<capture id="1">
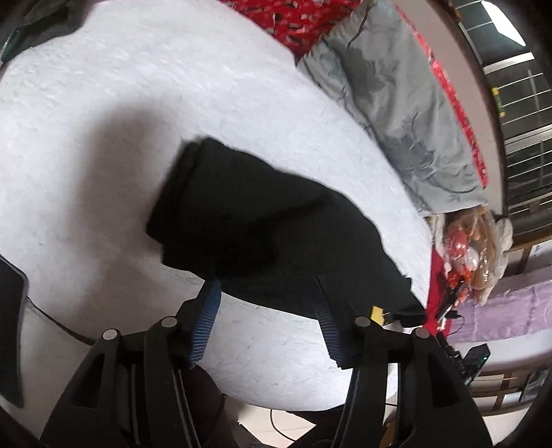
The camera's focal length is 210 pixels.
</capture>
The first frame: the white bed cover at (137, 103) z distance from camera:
15.3 cm
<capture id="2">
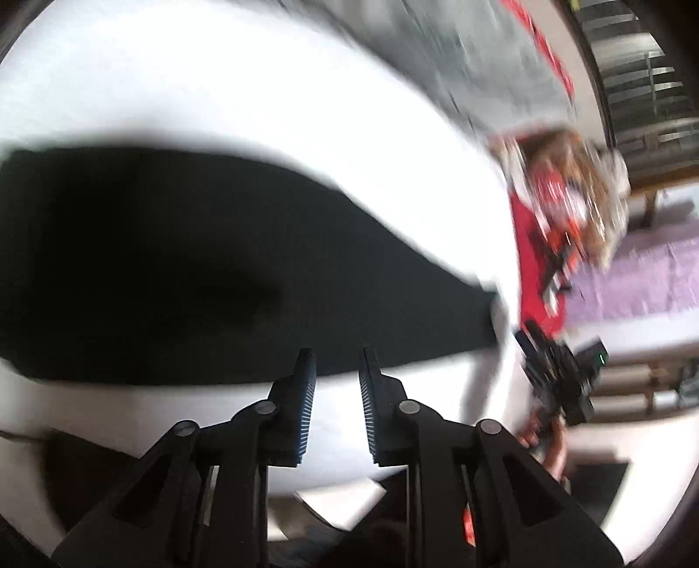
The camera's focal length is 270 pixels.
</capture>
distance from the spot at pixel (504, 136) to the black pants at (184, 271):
58.6 cm
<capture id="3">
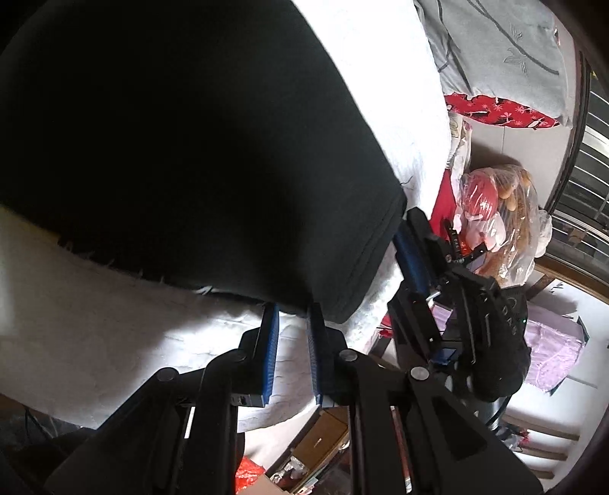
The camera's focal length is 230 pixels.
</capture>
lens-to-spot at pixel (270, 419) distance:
16.5 cm
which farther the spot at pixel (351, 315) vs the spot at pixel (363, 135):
the spot at pixel (351, 315)
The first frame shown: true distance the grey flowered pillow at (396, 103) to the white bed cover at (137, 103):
43.5 cm
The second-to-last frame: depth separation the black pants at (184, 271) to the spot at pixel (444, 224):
17.6 cm
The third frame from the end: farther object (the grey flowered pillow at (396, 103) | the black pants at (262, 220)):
the grey flowered pillow
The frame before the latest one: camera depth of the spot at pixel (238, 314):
14.9 cm
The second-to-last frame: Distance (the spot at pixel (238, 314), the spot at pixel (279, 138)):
13.7 cm
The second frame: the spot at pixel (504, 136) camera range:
40.4 cm
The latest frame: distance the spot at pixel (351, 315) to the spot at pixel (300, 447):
225.5 cm
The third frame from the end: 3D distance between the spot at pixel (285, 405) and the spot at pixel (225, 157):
29.5 cm
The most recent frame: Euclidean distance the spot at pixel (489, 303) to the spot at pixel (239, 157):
14.5 cm
